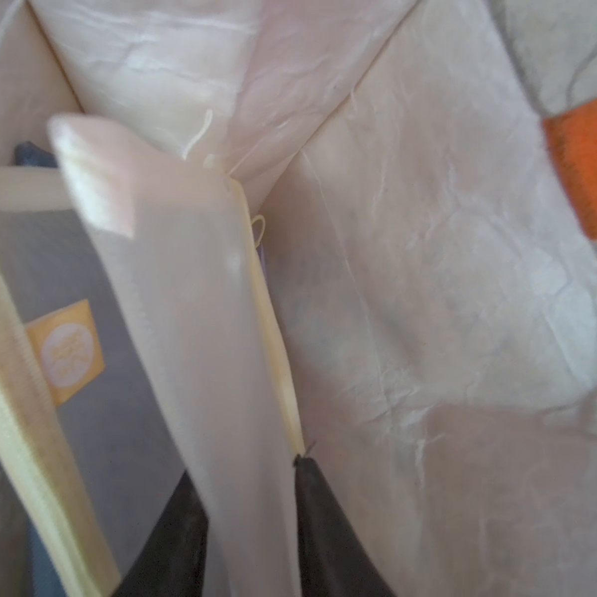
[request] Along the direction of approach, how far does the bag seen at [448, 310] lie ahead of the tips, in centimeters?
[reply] I'd say 6.8 centimeters.
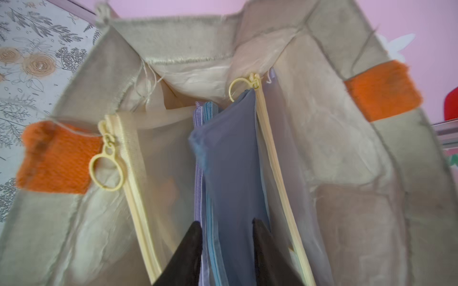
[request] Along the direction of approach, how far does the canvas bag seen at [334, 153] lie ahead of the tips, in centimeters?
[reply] I'd say 8.7 centimeters.
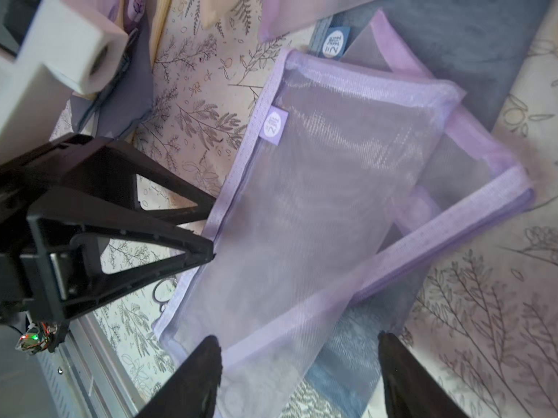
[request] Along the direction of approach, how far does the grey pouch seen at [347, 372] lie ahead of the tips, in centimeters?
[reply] I'd say 2.8 centimeters.
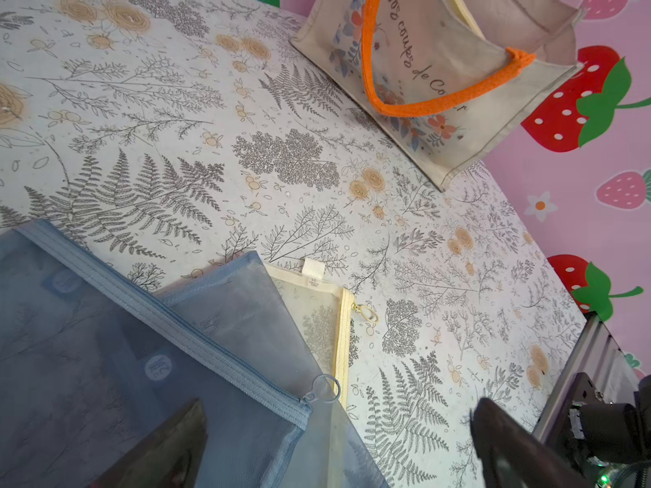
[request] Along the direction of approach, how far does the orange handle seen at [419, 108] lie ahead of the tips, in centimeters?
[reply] I'd say 31.3 centimeters.
